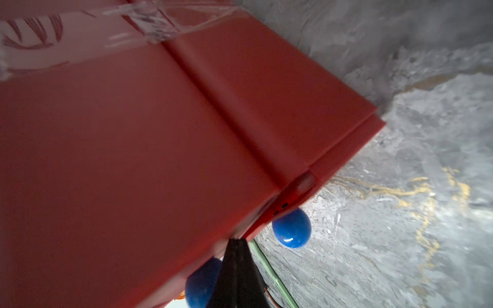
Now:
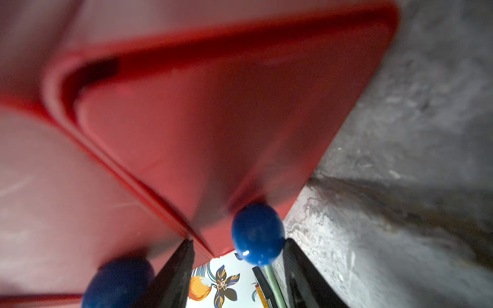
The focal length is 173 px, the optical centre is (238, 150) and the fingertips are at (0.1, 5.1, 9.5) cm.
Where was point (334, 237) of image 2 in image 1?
[325, 208]
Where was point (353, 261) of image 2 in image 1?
[339, 219]
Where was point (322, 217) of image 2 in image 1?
[316, 197]
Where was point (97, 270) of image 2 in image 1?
[187, 279]
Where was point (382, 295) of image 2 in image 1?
[357, 232]
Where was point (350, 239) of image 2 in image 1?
[337, 207]
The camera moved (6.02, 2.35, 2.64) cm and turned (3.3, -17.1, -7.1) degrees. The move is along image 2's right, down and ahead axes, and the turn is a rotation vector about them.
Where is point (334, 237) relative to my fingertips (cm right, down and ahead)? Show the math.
Same point in image 1: (325, 208)
Lens distortion: small
With the camera's turn undone = (325, 208) rotated by (-3.3, 17.1, 7.1) degrees = (396, 251)
Disparity in x = 396 − 334 = 62 px
Pixels from centre = 396 − 238 = 158 px
Depth = (focal length × move right − pixels from centre × move ahead) / disparity = (173 × 6.02 − 158 × 2.64) / 62 = (1041.46 − 417.12) / 62 = 624.34 / 62 = 10.1 cm
Right of the camera ≈ 5.7 cm
Down from the camera ≈ 4.7 cm
Offset = (right, down, depth) − fingertips = (5.7, 4.7, 10.1) − (0.1, 5.1, 9.5) = (5.6, -0.4, 0.6) cm
Is that point where the fingertips would close? no
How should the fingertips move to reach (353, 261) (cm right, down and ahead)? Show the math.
Same point in image 1: (339, 219)
Lens distortion: small
With the camera's turn undone = (339, 219) rotated by (-3.3, 17.1, 7.1) degrees = (417, 271)
Disparity in x = 417 − 353 = 64 px
Pixels from centre = 417 − 238 = 179 px
Depth = (focal length × move right − pixels from centre × move ahead) / disparity = (173 × 6.02 − 179 × 2.64) / 64 = (1041.46 − 472.56) / 64 = 568.9 / 64 = 8.9 cm
Right of the camera ≈ 5.9 cm
Down from the camera ≈ 5.3 cm
Offset = (right, down, depth) − fingertips = (5.9, 5.3, 8.9) − (0.1, 5.1, 9.5) = (5.8, 0.2, -0.6) cm
Is that point where the fingertips would close? no
